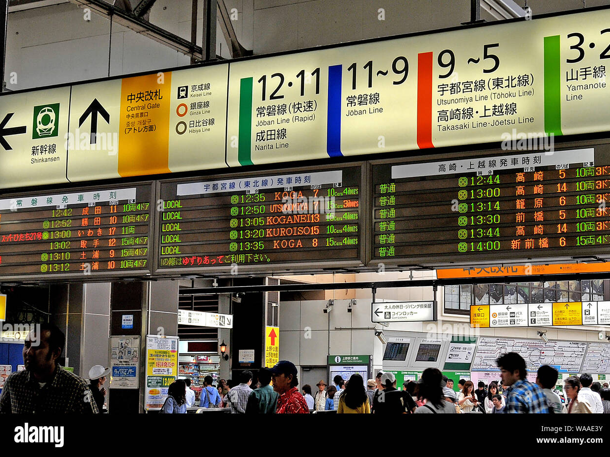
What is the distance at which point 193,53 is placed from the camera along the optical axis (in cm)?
824

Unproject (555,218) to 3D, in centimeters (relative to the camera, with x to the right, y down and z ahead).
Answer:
(143, -6, 441)

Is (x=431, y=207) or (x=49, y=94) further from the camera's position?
(x=49, y=94)

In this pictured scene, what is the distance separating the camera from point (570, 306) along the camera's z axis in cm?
1534

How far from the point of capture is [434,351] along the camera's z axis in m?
23.3

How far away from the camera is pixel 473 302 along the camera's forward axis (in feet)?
79.2

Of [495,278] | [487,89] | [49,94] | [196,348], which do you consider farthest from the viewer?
[196,348]

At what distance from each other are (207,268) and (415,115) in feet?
5.63

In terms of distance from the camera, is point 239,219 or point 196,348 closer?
point 239,219

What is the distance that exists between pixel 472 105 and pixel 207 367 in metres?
16.8

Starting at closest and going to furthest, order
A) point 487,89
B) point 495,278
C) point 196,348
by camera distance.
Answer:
1. point 487,89
2. point 495,278
3. point 196,348

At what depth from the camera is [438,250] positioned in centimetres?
463

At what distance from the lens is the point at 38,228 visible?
588cm

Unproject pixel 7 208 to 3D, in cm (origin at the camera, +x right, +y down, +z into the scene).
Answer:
(-233, -16, 604)

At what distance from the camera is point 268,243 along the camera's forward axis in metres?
5.09

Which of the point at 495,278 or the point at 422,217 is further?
the point at 495,278

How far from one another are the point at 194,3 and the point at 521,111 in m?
4.74

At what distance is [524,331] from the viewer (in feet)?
83.3

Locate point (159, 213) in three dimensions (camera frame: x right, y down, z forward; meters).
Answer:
(-1.04, -0.11, 5.49)

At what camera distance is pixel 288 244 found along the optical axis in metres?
5.03

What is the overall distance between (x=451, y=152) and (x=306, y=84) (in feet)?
3.63

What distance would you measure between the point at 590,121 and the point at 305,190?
5.87ft

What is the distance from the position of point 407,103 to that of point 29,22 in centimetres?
724
